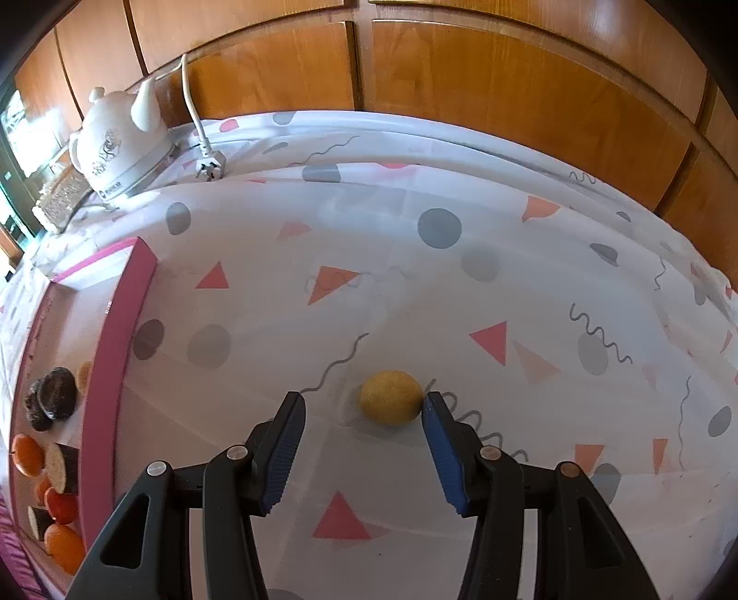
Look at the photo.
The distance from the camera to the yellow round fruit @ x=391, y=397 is 12.2 centimeters.
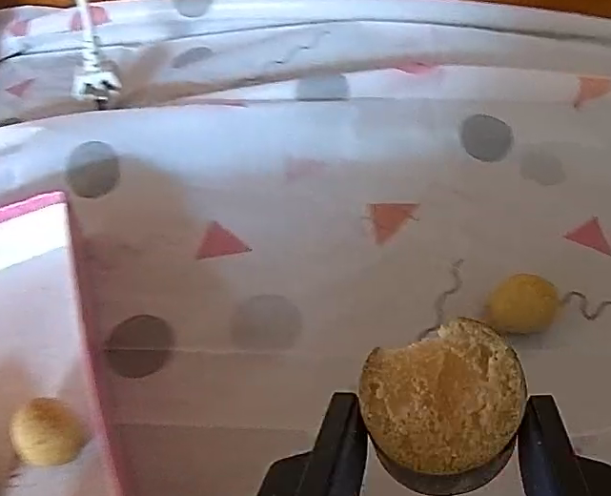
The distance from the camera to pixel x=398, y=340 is 23.5 centimeters.
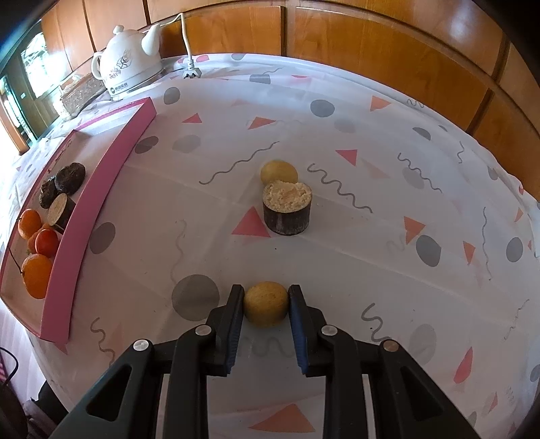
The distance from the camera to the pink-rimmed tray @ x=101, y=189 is 14.6 centimeters.
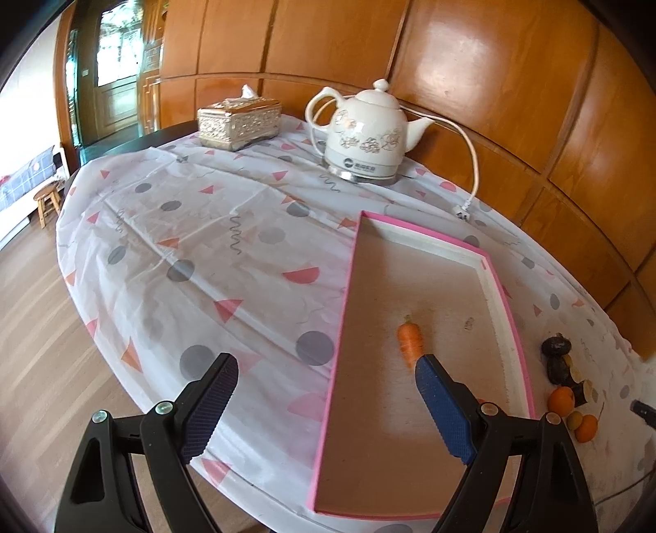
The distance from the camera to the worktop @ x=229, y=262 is 23.8 centimeters.
